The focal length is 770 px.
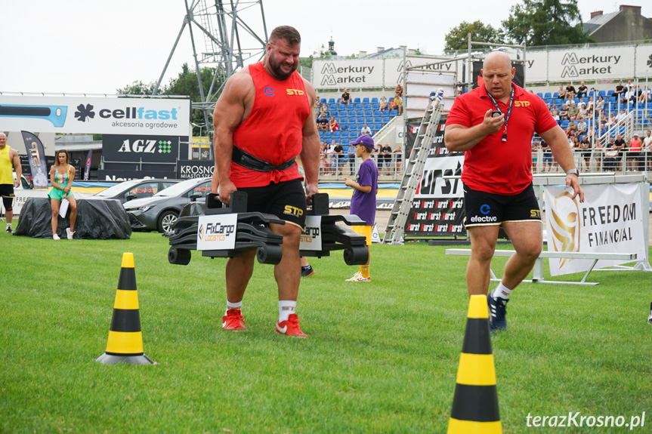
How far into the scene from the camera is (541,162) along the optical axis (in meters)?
23.9

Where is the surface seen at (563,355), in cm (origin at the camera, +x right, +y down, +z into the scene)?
(148, 87, 480)

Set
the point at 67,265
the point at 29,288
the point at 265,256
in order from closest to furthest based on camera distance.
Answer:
the point at 265,256, the point at 29,288, the point at 67,265

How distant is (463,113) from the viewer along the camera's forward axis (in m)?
5.73

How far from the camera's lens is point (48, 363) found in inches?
162

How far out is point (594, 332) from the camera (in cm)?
580

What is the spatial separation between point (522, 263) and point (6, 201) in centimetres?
1341

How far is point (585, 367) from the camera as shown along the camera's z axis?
4.45 metres

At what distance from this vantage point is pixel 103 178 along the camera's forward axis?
107 feet

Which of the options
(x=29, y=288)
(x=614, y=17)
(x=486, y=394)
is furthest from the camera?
(x=614, y=17)

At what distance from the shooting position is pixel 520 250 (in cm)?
573

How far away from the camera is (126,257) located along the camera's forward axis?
4.32m

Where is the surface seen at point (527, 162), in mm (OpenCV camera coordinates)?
(1516, -409, 5789)

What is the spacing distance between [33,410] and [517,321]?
421cm

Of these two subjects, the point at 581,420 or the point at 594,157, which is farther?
the point at 594,157

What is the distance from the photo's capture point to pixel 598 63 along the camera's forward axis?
39969mm

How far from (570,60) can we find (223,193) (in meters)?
38.5

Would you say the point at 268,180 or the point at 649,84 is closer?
the point at 268,180

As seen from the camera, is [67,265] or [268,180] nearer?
[268,180]

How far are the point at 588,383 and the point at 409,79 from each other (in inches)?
756

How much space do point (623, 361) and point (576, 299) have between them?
3.51 meters

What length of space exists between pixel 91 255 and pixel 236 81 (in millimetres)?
7375

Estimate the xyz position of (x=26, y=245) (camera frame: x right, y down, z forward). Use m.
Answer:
(-5.16, 0.50, 13.30)
